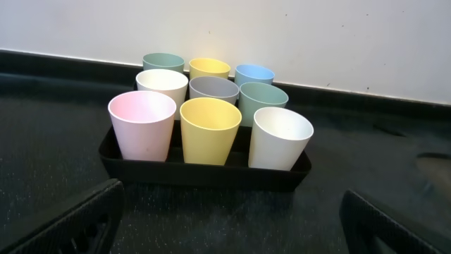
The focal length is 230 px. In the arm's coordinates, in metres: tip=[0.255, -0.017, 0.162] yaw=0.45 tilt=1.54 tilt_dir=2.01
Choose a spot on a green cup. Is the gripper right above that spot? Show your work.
Green cup: pixel (271, 94)
Spot straight below the gripper: below the image
Error right in the image ≈ 0.072 m
Error up in the image ≈ 0.293 m
Image right, in the arm's axes = (cos(yaw), sin(yaw)) = (cos(0.45), sin(0.45)) = (0.900, 0.435)
Image up, in the arm's axes = (-sin(yaw), cos(yaw)) = (-0.435, 0.900)
Move = error right · image right + error up · image up = 0.072 · (0.900, 0.435) + 0.293 · (-0.435, 0.900) = (-0.063, 0.295) m
Target = tip + move = (0.255, -0.017) + (-0.063, 0.295) = (0.192, 0.278) m
Distance to move = √((-0.063)² + 0.295²) = 0.302 m
Lined up (within 0.02 m)? 0.302 ≥ 0.02, so no
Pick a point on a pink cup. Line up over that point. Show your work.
Pink cup: pixel (141, 109)
Spot straight below the gripper: below the image
Error right in the image ≈ -0.106 m
Error up in the image ≈ 0.193 m
Image right, in the arm's axes = (cos(yaw), sin(yaw)) = (cos(0.45), sin(0.45)) = (0.900, 0.435)
Image up, in the arm's axes = (-sin(yaw), cos(yaw)) = (-0.435, 0.900)
Move = error right · image right + error up · image up = -0.106 · (0.900, 0.435) + 0.193 · (-0.435, 0.900) = (-0.179, 0.128) m
Target = tip + move = (0.255, -0.017) + (-0.179, 0.128) = (0.076, 0.111) m
Distance to move = √((-0.179)² + 0.128²) = 0.220 m
Already lined up (within 0.02 m)? 0.220 ≥ 0.02, so no
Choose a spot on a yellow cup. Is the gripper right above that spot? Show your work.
Yellow cup: pixel (210, 116)
Spot straight below the gripper: below the image
Error right in the image ≈ -0.018 m
Error up in the image ≈ 0.204 m
Image right, in the arm's axes = (cos(yaw), sin(yaw)) = (cos(0.45), sin(0.45)) = (0.900, 0.435)
Image up, in the arm's axes = (-sin(yaw), cos(yaw)) = (-0.435, 0.900)
Move = error right · image right + error up · image up = -0.018 · (0.900, 0.435) + 0.204 · (-0.435, 0.900) = (-0.105, 0.176) m
Target = tip + move = (0.255, -0.017) + (-0.105, 0.176) = (0.150, 0.159) m
Distance to move = √((-0.105)² + 0.176²) = 0.205 m
Lined up (within 0.02 m)? 0.205 ≥ 0.02, so no
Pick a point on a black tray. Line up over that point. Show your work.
Black tray: pixel (234, 176)
Spot straight below the gripper: below the image
Error right in the image ≈ 0.023 m
Error up in the image ≈ 0.146 m
Image right, in the arm's axes = (cos(yaw), sin(yaw)) = (cos(0.45), sin(0.45)) = (0.900, 0.435)
Image up, in the arm's axes = (-sin(yaw), cos(yaw)) = (-0.435, 0.900)
Move = error right · image right + error up · image up = 0.023 · (0.900, 0.435) + 0.146 · (-0.435, 0.900) = (-0.043, 0.141) m
Target = tip + move = (0.255, -0.017) + (-0.043, 0.141) = (0.212, 0.124) m
Distance to move = √((-0.043)² + 0.141²) = 0.147 m
Already lined up (within 0.02 m)? 0.147 ≥ 0.02, so no
